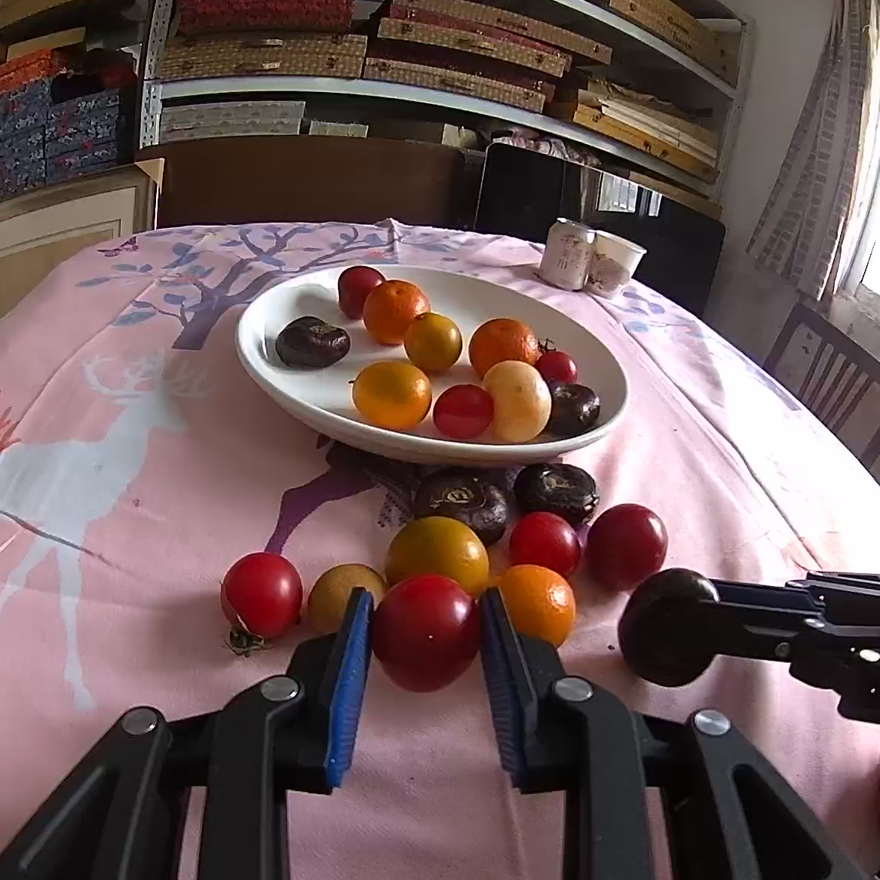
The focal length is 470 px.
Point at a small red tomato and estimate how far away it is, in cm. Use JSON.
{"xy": [545, 541], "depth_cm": 18.5}
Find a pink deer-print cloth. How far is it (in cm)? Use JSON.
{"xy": [30, 571], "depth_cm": 14.3}
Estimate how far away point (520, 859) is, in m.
0.107
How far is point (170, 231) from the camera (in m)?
0.516
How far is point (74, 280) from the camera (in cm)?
37.0
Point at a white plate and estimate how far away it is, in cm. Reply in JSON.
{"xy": [458, 295], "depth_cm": 37.9}
